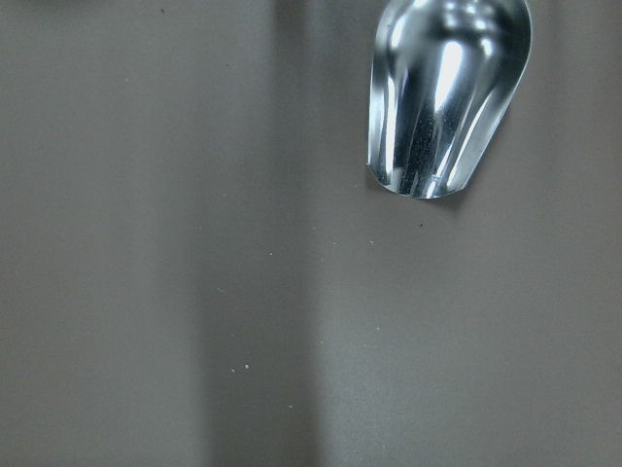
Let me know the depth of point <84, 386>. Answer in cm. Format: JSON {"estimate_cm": 35.0}
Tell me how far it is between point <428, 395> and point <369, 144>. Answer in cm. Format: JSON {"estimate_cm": 18.8}
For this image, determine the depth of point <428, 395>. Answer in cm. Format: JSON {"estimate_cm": 33.1}
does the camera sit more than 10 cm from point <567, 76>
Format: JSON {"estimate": true}
